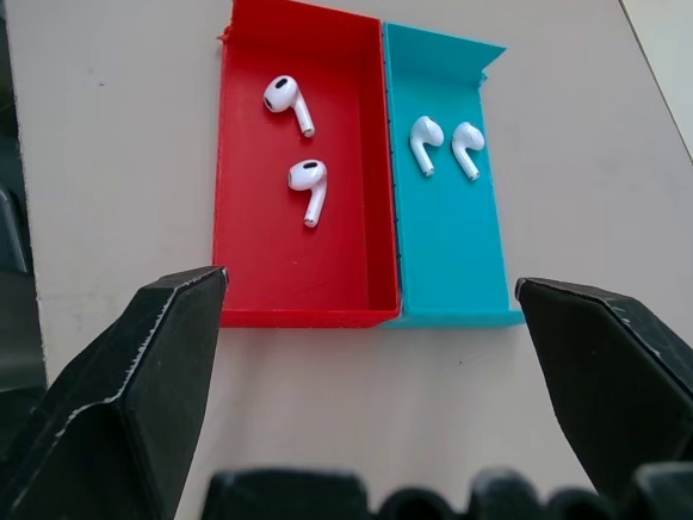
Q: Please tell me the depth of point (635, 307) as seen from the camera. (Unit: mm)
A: approx. 72 millimeters
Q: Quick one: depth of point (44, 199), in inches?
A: approx. 7.5 inches
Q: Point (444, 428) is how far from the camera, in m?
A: approx. 0.210 meters
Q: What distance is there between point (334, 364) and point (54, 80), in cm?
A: approx. 17.9 centimeters
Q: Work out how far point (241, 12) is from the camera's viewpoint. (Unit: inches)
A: approx. 8.5 inches
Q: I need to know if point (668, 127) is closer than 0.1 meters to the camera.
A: no
